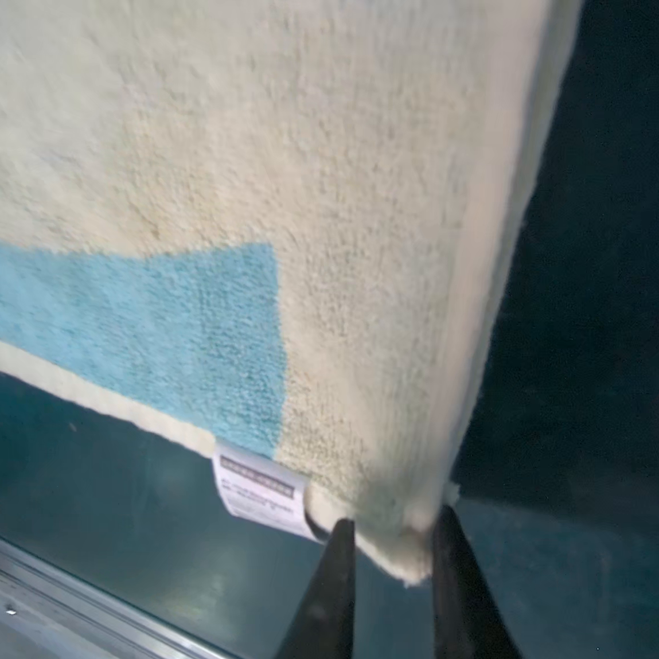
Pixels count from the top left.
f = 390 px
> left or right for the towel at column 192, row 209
Going by the photo, left.
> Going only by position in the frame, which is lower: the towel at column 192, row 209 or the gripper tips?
In the frame, the gripper tips appear lower than the towel at column 192, row 209.
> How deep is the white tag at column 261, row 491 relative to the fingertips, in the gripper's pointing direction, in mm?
Still 15 millimeters.
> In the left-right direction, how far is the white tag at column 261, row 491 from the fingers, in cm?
Best guess: 3.1 centimeters to the left.
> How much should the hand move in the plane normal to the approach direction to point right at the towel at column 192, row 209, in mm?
Move the gripper 37 millimeters to the left and 71 millimeters up.
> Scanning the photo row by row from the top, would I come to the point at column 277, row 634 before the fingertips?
No.
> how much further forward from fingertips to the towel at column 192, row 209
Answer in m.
I'd say 0.020 meters.
